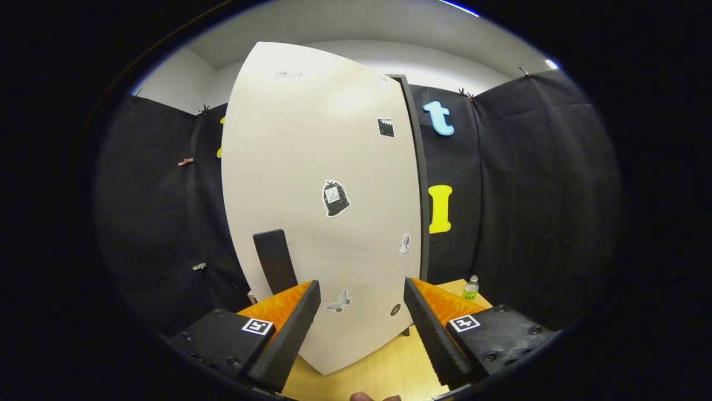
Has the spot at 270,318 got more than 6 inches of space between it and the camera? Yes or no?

No.

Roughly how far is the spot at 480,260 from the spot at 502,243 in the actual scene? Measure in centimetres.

Close to 20.3 centimetres.

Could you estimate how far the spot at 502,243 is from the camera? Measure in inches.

32.7 inches.

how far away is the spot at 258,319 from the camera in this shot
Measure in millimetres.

Maybe 75 millimetres.

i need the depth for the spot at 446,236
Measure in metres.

That's 0.992 metres.

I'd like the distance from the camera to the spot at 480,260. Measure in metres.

Estimated at 0.954 metres.

